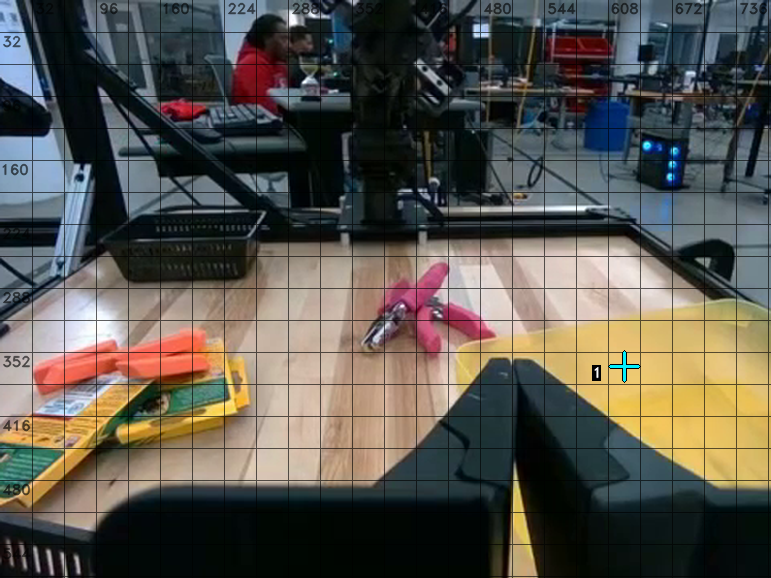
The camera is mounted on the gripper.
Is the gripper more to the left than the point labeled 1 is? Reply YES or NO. YES
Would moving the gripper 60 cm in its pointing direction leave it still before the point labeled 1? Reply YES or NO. NO
